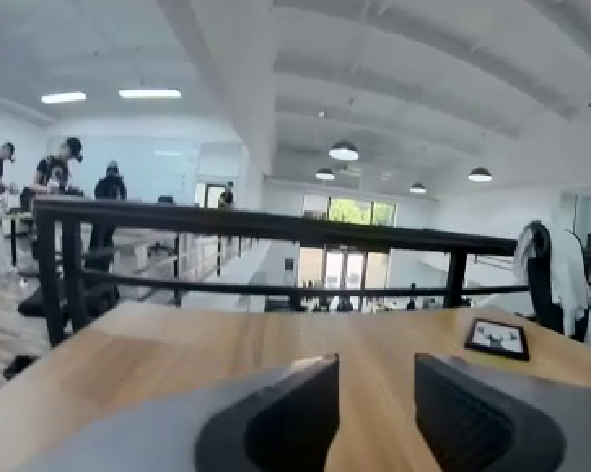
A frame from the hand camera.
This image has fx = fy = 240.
The range from the camera to the point at (512,74) is 2.29m.
The image puts the point at (448,52) at a depth of 2.32m.
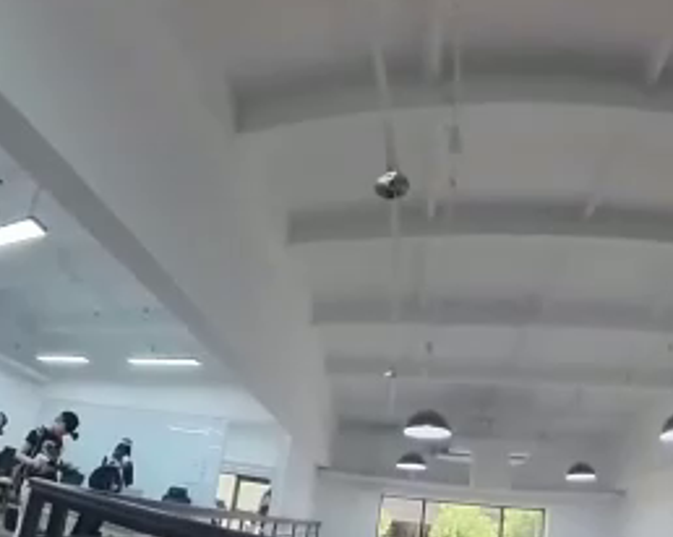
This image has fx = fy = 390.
The range from the camera to the point at (11,56) is 1.04m.
The image puts the point at (236,27) at a depth of 2.30m.
